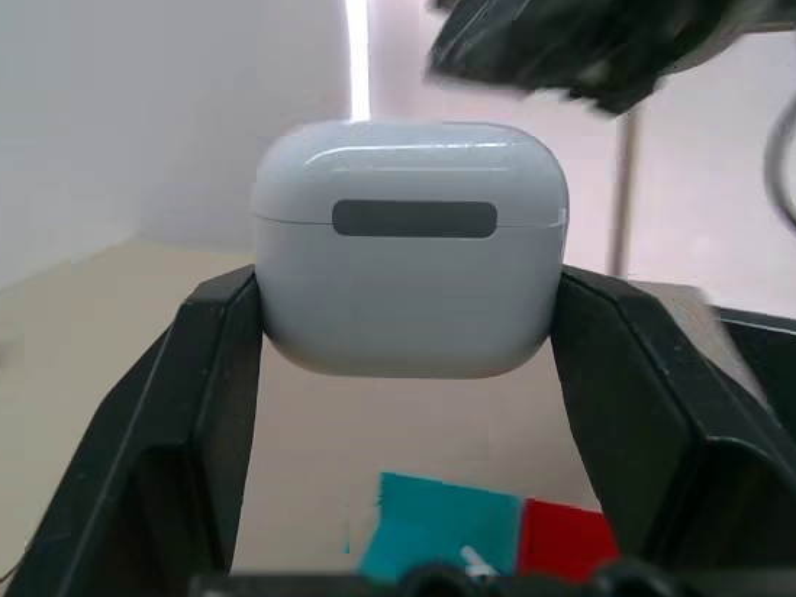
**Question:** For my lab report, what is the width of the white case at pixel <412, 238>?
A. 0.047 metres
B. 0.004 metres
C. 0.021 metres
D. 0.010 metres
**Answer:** A.

